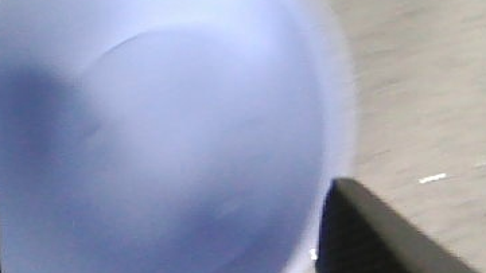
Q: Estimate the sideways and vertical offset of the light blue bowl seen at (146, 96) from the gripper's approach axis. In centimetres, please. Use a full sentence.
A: Move the gripper 0.6 cm to the left and 5.0 cm down.
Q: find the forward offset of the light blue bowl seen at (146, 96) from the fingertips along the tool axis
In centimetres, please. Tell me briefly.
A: Approximately 16.8 cm.
